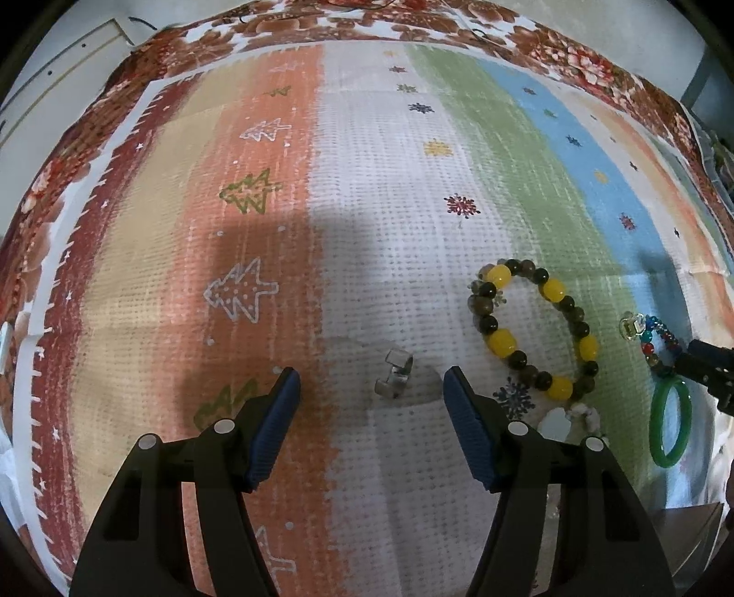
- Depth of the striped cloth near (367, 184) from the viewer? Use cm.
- 16.5 cm
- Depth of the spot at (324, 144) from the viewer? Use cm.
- 18.0 cm
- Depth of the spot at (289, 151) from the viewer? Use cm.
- 17.6 cm
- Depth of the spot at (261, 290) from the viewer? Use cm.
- 13.6 cm
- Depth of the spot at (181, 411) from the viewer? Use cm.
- 10.7 cm
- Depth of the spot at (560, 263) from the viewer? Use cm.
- 15.3 cm
